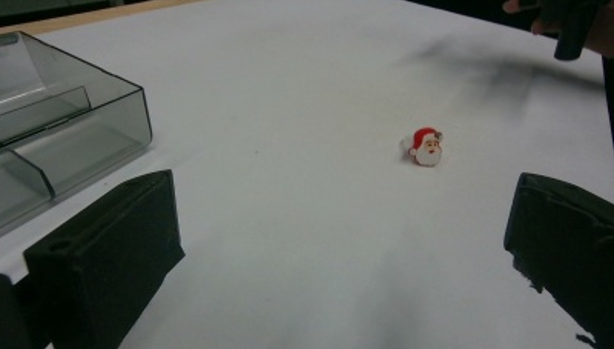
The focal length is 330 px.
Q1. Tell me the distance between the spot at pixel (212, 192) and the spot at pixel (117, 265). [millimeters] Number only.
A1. 128

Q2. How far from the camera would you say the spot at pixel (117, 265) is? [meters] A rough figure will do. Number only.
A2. 0.07

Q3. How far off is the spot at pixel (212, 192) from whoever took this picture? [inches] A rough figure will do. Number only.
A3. 8

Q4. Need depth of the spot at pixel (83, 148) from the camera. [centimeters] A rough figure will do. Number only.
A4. 17

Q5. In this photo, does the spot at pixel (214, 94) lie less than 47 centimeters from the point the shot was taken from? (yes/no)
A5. Yes.

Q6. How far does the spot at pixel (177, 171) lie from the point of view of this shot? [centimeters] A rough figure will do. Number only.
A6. 20

